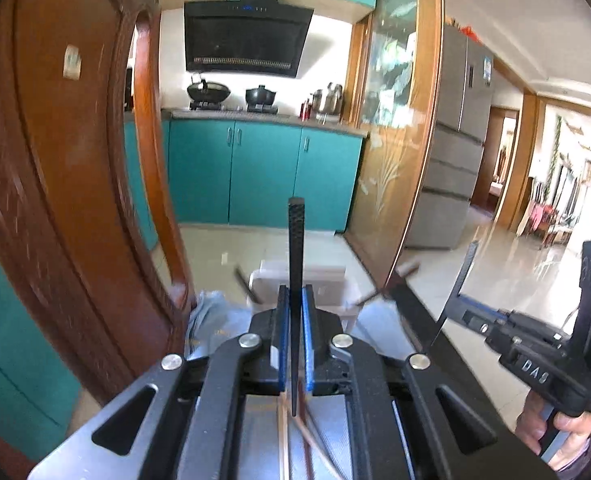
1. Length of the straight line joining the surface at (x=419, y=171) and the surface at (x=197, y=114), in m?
1.28
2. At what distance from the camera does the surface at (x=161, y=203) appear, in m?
0.31
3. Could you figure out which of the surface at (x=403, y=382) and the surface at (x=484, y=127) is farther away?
surface at (x=484, y=127)
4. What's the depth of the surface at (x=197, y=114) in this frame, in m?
1.29
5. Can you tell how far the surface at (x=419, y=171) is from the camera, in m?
1.01
